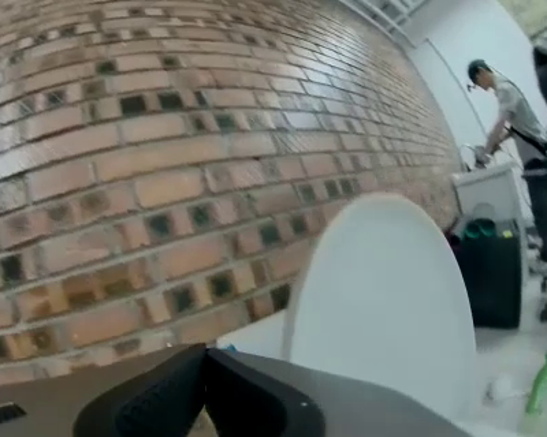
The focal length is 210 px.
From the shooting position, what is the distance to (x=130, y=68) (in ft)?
1.043

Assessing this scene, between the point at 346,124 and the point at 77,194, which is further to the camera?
the point at 346,124

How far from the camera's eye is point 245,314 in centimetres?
34.6

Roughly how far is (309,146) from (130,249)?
1.540 ft

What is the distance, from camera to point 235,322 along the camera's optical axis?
33.3cm

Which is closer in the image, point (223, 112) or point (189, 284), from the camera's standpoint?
point (189, 284)

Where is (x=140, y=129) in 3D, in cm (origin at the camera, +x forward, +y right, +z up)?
(30.6, -22.5, 17.2)

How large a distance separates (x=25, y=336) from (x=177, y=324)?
0.856 feet

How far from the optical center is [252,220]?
0.392 metres

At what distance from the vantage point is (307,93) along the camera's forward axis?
1.951ft

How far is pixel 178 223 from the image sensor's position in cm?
31.2

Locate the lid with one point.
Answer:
[383, 303]

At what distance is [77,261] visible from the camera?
208mm

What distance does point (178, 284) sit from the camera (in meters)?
0.291

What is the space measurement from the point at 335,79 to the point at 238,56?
15.89 inches

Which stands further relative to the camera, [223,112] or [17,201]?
[223,112]

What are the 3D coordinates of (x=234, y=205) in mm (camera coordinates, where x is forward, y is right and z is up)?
(377, -70, 25)

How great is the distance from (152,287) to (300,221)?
32.2 centimetres
